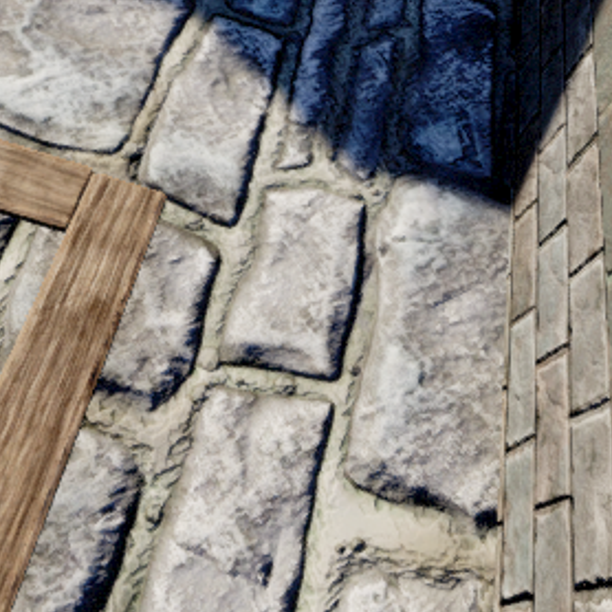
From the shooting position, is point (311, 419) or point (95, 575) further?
point (311, 419)

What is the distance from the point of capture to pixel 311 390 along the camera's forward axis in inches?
75.0

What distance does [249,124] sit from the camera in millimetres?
2268

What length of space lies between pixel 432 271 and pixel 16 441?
1.27m

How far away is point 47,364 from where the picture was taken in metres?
1.71

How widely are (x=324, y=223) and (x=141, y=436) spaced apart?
856mm

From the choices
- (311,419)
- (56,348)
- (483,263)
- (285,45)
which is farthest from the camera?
(285,45)

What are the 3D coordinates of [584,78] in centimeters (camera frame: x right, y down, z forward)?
(80, -67, 211)

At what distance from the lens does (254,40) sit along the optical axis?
2.45 m

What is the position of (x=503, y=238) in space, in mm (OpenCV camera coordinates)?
(617, -222, 2316)

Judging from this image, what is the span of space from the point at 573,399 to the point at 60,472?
3.90 ft

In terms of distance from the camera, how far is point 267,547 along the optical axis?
1699mm

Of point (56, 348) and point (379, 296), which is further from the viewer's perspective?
point (379, 296)

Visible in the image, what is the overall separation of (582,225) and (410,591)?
3.29 feet

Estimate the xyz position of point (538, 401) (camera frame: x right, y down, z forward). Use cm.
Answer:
(57, 23, 185)

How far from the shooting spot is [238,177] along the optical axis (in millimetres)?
2161

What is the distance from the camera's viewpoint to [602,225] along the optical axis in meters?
1.78

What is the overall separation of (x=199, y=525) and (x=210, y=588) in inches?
5.5

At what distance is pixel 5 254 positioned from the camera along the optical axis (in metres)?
1.84

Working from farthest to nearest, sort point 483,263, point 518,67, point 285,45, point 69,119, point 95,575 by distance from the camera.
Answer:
point 518,67
point 285,45
point 483,263
point 69,119
point 95,575

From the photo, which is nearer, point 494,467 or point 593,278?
point 593,278

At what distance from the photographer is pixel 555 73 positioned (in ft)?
7.63

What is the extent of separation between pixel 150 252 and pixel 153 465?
600mm
